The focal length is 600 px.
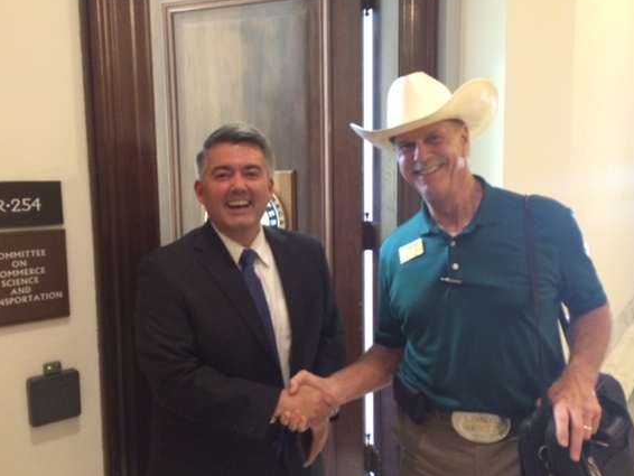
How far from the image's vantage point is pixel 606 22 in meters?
3.36

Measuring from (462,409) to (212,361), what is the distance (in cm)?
56

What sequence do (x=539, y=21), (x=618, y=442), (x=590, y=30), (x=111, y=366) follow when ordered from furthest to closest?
(x=590, y=30), (x=539, y=21), (x=111, y=366), (x=618, y=442)

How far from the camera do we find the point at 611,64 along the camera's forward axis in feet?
11.7

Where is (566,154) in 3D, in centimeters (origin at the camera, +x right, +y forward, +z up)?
(95, 233, 32)

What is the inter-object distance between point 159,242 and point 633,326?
4.12 meters

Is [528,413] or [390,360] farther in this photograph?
[390,360]

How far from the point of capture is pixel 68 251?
4.20 feet

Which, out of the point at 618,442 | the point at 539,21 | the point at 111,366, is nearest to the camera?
the point at 618,442

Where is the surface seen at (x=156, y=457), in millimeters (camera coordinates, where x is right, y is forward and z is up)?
(-340, 1268, -464)

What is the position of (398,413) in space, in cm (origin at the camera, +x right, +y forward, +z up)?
(20, 151, -44)

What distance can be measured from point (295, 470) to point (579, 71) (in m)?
2.23

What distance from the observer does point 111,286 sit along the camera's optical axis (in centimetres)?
133

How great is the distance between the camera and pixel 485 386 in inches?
51.4

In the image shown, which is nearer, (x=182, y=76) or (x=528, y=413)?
(x=528, y=413)

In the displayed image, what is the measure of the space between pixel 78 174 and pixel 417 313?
2.64ft

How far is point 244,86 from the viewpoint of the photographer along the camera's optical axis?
218cm

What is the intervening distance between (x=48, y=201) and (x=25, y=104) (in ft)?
0.65

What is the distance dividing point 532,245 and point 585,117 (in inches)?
75.6

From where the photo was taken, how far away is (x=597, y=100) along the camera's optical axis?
3229 millimetres

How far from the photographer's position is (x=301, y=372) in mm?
1260

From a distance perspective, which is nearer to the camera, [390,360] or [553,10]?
[390,360]

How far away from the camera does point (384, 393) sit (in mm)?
2132
